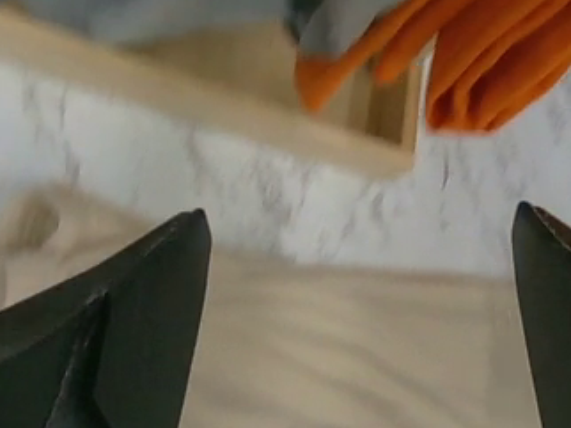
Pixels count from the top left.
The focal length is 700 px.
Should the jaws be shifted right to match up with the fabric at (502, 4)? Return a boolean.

True

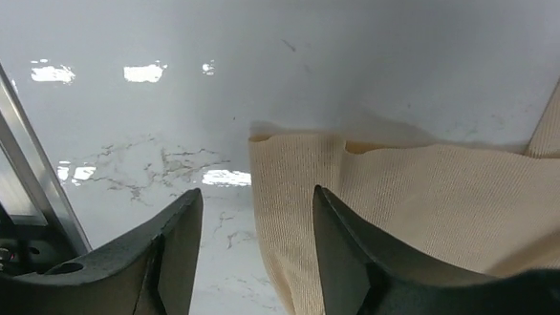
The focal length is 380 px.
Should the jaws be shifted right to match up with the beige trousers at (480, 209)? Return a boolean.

True

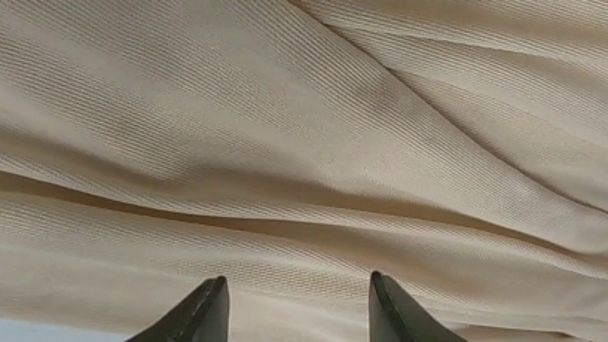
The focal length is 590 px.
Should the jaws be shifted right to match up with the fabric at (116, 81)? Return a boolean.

False

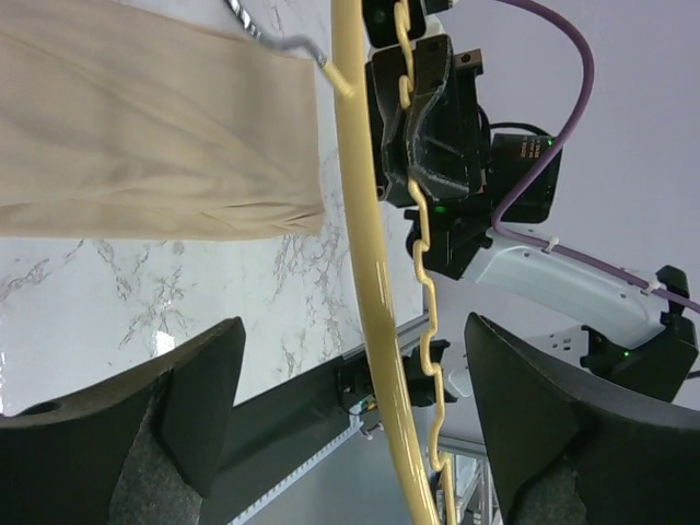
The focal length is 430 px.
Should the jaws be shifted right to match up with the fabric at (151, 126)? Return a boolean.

False

